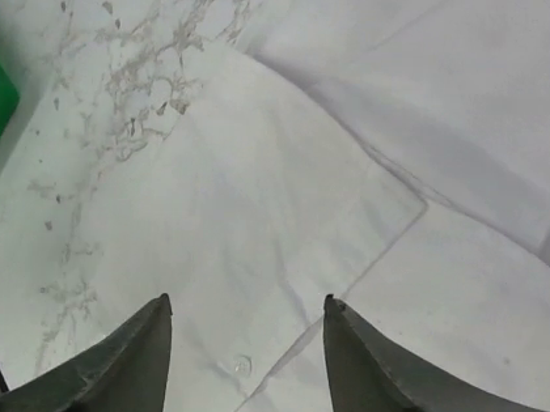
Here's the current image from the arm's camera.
### When you look at this photo, can you tell me which of the two, point 351,381 or point 452,294, is positioned farther away from the camera that took it?
Options: point 452,294 | point 351,381
point 452,294

### Depth order question: does point 455,30 come after point 203,285 going away from the camera?
Options: No | Yes
No

### Is point 464,349 or point 203,119 the nearer one?
Options: point 464,349 | point 203,119
point 464,349

### Distance between point 203,285 and point 203,119 please
Options: 0.04 m | 0.06 m | 0.11 m | 0.02 m
0.11 m

### Depth to point 367,357, please.
Options: 0.10 m | 0.19 m
0.10 m

